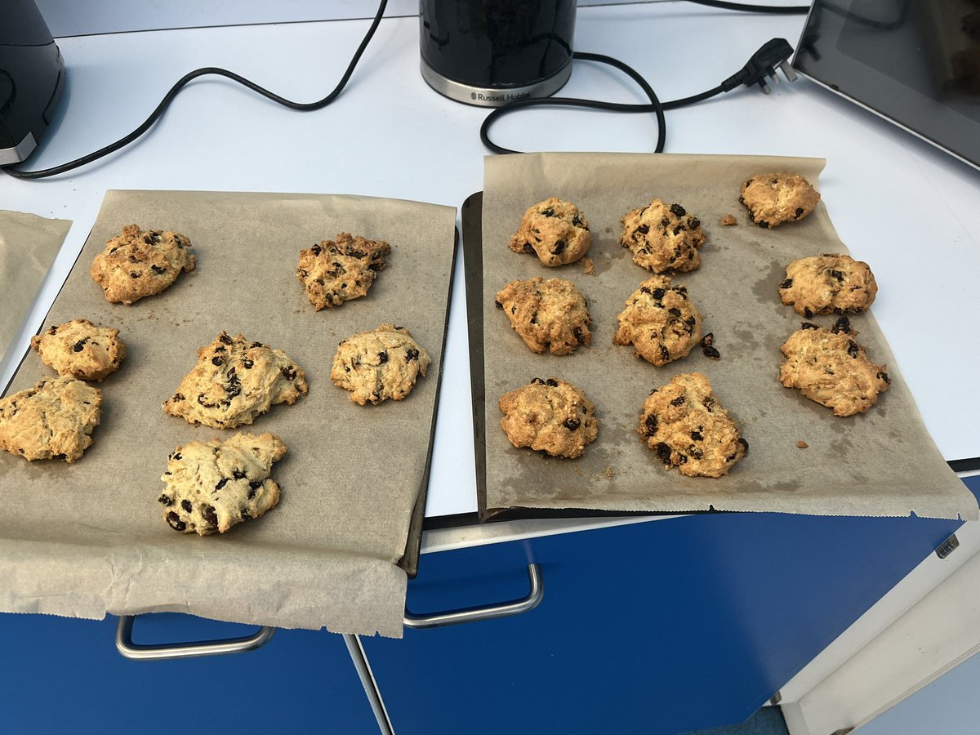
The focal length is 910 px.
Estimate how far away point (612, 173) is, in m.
0.865
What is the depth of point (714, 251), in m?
0.835
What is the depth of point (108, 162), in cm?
89.6
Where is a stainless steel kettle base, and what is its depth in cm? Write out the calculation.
Position in the image: (494, 93)
Edge pixels: (429, 85), (563, 85)
Size in the image = 563 - 429 = 134 px
Real size ~ 14.0 cm
Depth = focal length * real size / size in the image = 910 * 14.0 / 134 = 95.1 cm
